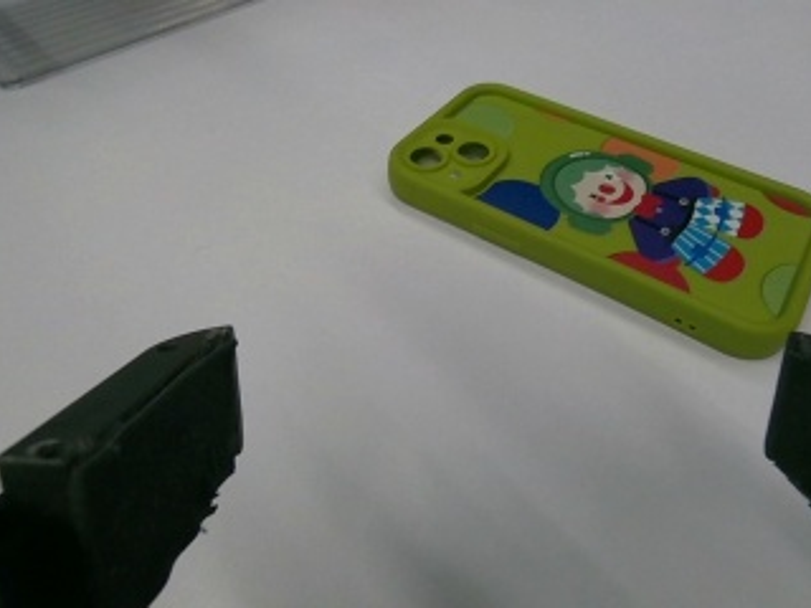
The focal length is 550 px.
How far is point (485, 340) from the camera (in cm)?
17.4
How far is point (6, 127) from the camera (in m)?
0.25
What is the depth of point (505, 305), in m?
0.18
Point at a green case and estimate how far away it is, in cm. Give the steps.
Pixel: (685, 234)
Edges: (405, 137), (809, 288)
Size in pixels = sqrt((809 - 405)^2 + (288 - 137)^2) = 431 px
Actual size ≈ 15.0 cm
Depth = focal length * actual size / size in pixels = 550 * 15.0 / 431 = 19.1 cm
